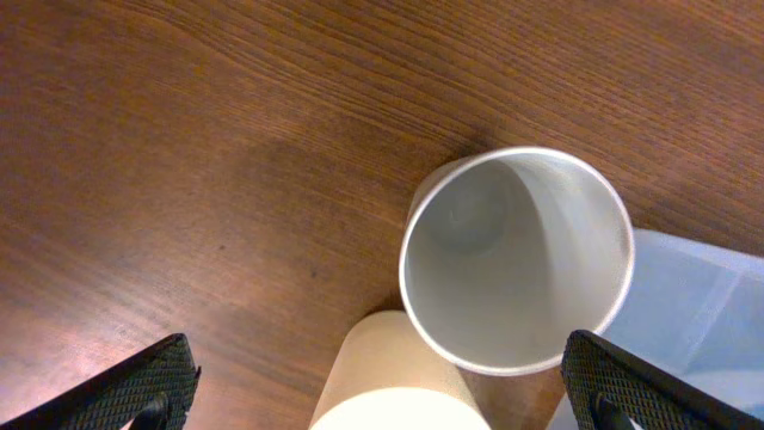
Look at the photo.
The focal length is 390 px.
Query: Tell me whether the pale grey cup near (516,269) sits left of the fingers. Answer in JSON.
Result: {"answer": false}
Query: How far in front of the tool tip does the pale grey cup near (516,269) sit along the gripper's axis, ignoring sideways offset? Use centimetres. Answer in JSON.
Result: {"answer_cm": 8.5}
